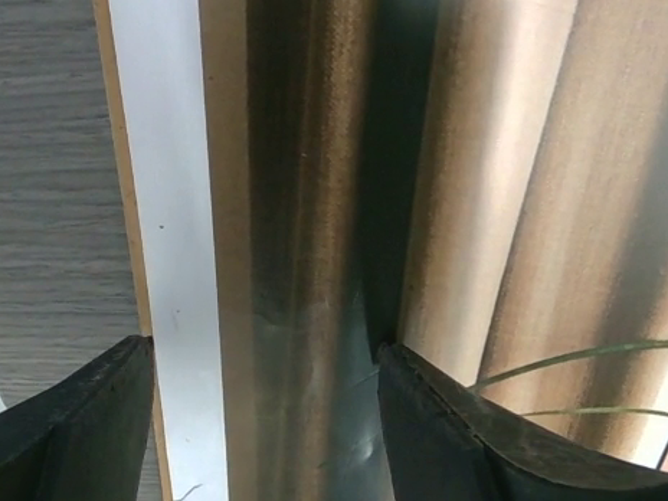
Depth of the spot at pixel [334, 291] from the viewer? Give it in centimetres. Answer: 14.3 cm
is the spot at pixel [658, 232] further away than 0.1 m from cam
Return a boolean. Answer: true
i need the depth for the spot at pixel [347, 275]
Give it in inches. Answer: 5.6 in
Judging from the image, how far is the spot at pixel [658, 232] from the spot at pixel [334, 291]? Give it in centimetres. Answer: 6.8 cm
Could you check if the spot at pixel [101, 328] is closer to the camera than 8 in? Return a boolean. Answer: true
